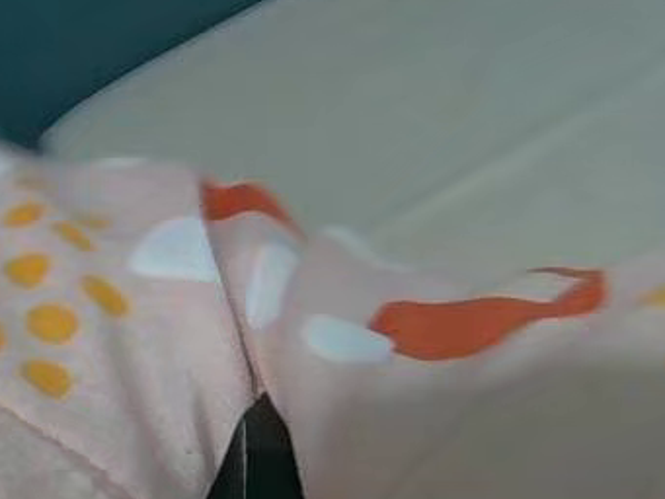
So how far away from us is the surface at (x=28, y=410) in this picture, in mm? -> It's about 91 mm away.
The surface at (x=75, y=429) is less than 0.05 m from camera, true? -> No
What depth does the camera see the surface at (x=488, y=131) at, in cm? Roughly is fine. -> Around 52 cm.
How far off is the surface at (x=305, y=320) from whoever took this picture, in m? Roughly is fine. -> The depth is 0.10 m.
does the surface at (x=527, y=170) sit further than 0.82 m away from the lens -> No
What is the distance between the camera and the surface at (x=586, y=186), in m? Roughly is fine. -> Roughly 0.47 m.
